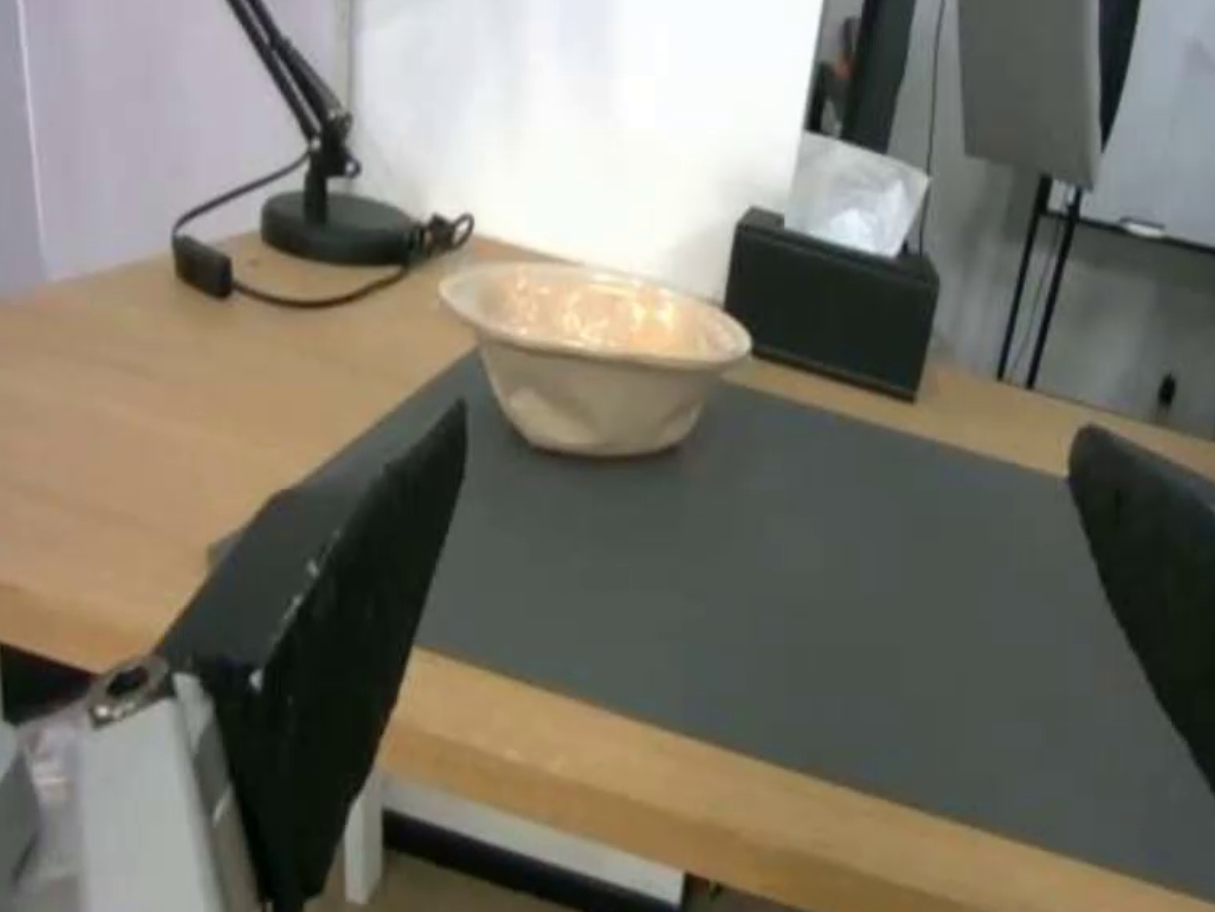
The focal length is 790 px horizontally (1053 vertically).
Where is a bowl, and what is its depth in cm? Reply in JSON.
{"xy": [596, 375], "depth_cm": 48.3}
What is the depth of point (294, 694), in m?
0.083
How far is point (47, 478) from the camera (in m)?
0.398
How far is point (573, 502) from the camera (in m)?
0.477
